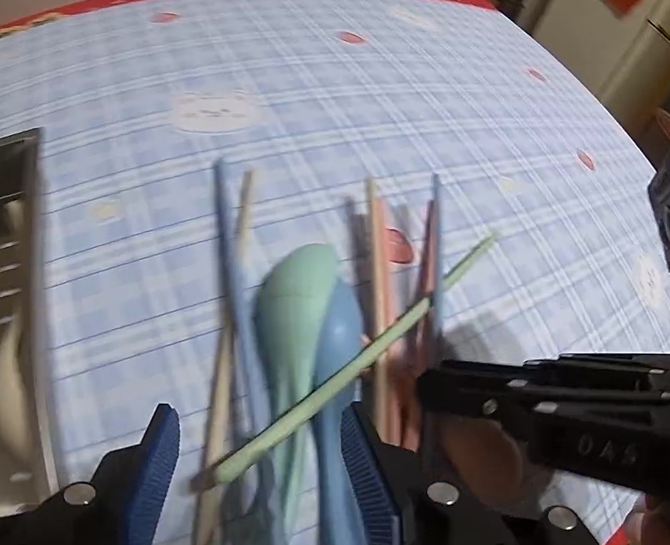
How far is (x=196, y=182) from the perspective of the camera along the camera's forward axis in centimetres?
23.4

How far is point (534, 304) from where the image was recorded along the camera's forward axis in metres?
0.256

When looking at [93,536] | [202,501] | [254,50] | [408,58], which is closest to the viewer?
[93,536]

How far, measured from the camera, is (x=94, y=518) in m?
0.062

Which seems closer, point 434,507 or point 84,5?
point 434,507

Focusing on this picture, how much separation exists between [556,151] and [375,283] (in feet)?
0.950

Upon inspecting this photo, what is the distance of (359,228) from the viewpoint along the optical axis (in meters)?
0.246

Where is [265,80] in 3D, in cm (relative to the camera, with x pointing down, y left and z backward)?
(-15.2, 4.9, -30.2)

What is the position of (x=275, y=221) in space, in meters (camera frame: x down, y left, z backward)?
(-0.029, 0.033, -0.233)

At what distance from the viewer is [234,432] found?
0.170 meters

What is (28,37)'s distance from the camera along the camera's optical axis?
28.6 centimetres

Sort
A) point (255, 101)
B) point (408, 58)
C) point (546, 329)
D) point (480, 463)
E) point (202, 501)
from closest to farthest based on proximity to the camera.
point (202, 501), point (480, 463), point (546, 329), point (255, 101), point (408, 58)

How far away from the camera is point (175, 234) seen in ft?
0.696

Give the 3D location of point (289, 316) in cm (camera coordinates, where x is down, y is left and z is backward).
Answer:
(1.9, 2.0, -18.2)

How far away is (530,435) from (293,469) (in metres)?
0.095

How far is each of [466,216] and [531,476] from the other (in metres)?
0.169

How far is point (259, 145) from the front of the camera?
26.1 cm

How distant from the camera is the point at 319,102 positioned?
30.1 centimetres

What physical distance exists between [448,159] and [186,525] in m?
0.290

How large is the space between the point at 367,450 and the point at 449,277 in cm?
16.3

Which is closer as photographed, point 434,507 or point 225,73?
point 434,507

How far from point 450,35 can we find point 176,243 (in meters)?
0.436

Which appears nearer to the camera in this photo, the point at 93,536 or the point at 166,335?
the point at 93,536
